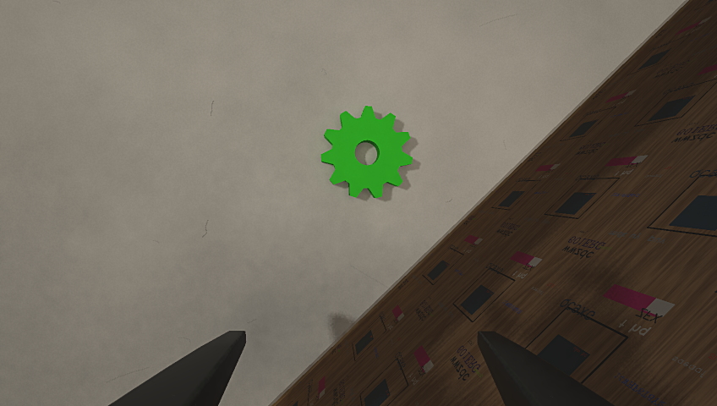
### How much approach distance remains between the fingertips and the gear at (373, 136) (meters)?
About 0.065 m.

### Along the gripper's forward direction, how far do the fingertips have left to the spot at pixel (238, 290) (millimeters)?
About 58 mm.

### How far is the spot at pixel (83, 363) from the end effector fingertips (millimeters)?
About 152 mm.

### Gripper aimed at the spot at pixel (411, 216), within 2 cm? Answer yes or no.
No.

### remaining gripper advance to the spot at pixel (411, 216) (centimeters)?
About 7.1 cm.

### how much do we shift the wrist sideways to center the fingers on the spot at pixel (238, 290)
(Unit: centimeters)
Left by 6.3 cm.

